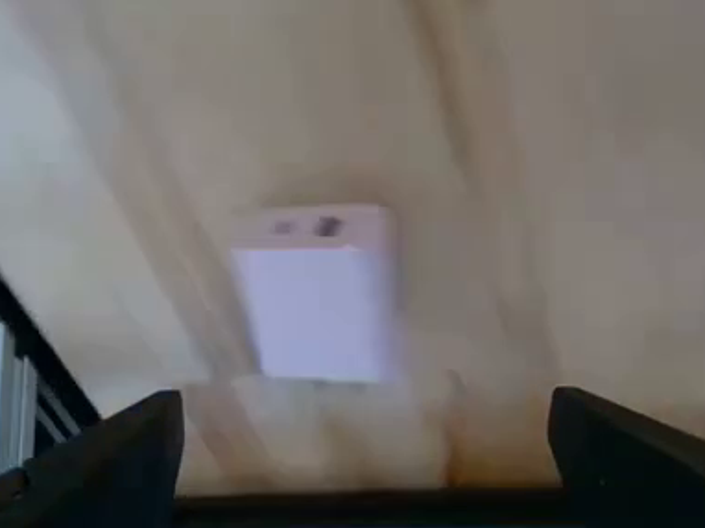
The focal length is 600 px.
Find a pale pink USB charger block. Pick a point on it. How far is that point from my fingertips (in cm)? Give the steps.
Where the fingertips would meet: pixel (375, 415), depth ~ 10.9 cm
Pale pink USB charger block: pixel (312, 252), depth ~ 15.8 cm
Forward = object depth - fingertip depth = 15.8 - 10.9 = 4.9 cm
Right of the fingertips ~ -1.2 cm
Down from the fingertips ~ -3.5 cm
Total distance = sqrt(forward**2 + right**2 + down**2) = sqrt(4.9**2 + (-1.2)**2 + (-3.5)**2) = 6.1 cm
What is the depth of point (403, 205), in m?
0.169
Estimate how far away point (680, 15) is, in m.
0.127
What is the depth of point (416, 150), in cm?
15.9
